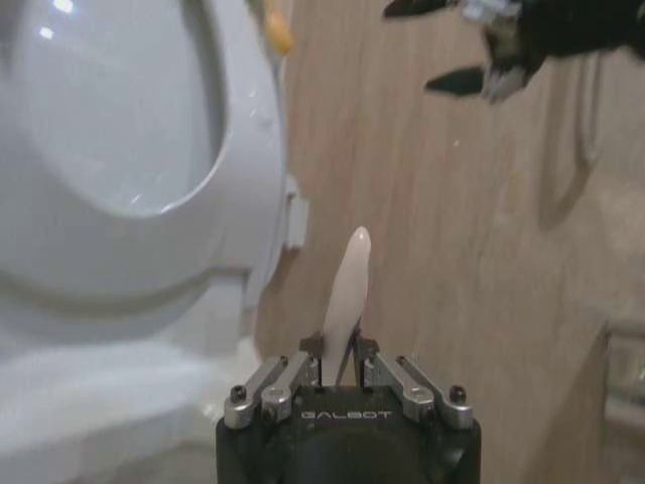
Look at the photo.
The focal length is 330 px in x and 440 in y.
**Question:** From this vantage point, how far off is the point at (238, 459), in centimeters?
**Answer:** 11.1 cm, roughly.

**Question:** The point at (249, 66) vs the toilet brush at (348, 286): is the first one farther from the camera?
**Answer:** yes

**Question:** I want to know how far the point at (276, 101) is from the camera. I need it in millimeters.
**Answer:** Looks like 452 mm.

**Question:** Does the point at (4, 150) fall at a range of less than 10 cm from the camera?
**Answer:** no

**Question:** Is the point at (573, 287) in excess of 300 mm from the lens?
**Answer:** yes

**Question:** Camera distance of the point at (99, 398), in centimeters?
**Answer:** About 29.9 cm.

